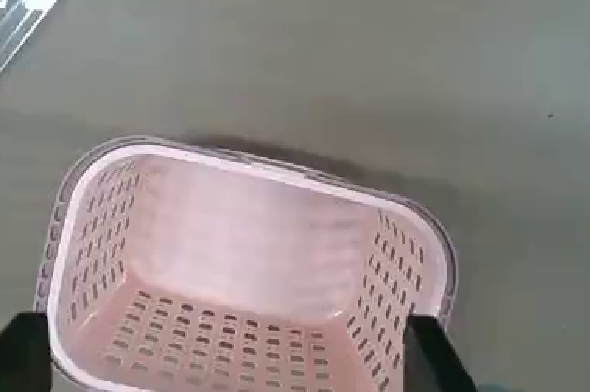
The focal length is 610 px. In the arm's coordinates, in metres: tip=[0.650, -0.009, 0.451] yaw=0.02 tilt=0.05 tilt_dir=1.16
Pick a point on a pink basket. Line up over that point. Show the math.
Pink basket: pixel (246, 167)
Going straight down, the gripper lands at: (249, 167)
Gap right in the image ≈ -0.002 m
Gap up in the image ≈ 0.000 m
Image right, in the arm's axes = (cos(yaw), sin(yaw)) = (cos(0.02), sin(0.02)) = (1.000, 0.020)
Image up, in the arm's axes = (-sin(yaw), cos(yaw)) = (-0.020, 1.000)
Move = gap right × image right + gap up × image up = -0.002 × (1.000, 0.020) + 0.000 × (-0.020, 1.000) = (-0.002, 0.000) m
Target = tip + move = (0.650, -0.009) + (-0.002, 0.000) = (0.648, -0.009) m
Length of the move = √((-0.002)² + 0.000²) = 0.002 m
Already lined up (within 0.02 m)? 0.002 < 0.02, so yes
